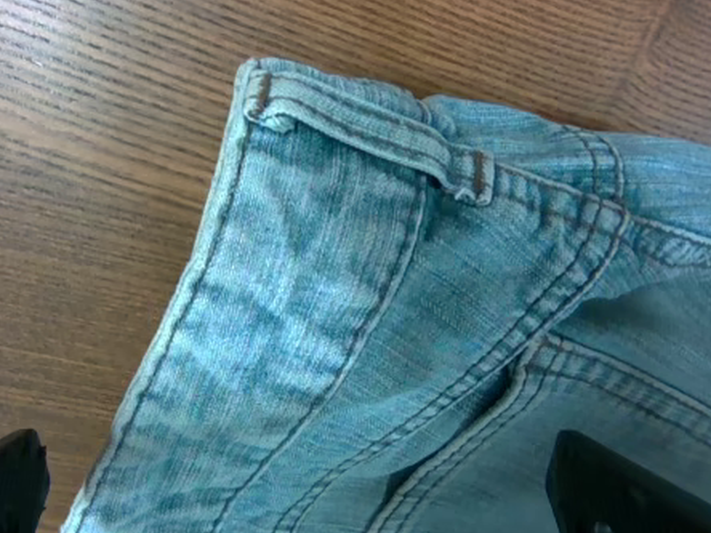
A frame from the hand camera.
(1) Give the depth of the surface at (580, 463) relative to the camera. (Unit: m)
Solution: Roughly 0.089 meters
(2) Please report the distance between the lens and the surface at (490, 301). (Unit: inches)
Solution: Roughly 5.4 inches
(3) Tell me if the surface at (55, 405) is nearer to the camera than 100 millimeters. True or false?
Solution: False
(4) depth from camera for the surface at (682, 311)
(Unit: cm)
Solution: Roughly 16.2 centimeters
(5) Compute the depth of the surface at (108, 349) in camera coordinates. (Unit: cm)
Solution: Roughly 15.2 centimeters
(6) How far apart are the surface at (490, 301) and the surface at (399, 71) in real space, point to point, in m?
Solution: Roughly 0.066 meters
